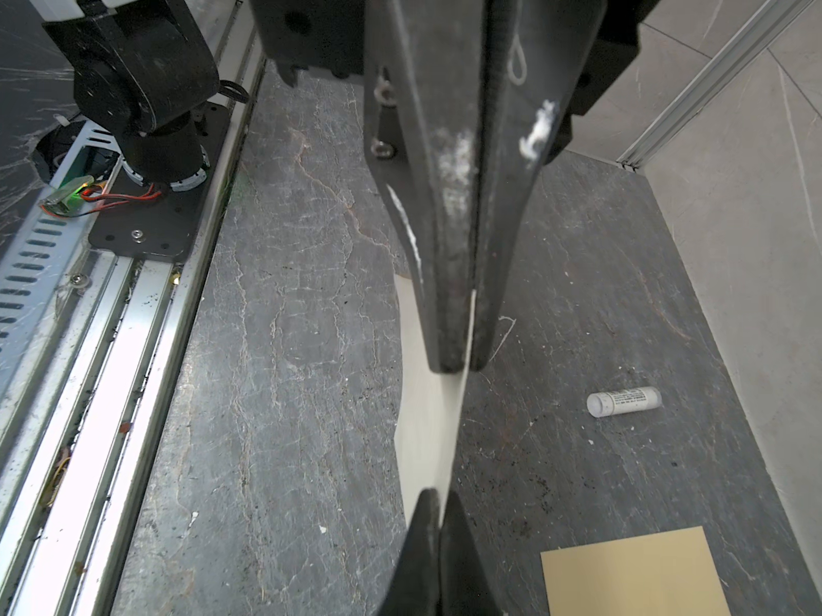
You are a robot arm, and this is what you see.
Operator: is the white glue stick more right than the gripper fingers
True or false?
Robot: True.
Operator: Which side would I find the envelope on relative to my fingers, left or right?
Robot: right
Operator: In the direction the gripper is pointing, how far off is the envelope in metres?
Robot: 0.133
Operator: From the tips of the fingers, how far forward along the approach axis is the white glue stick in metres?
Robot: 0.248
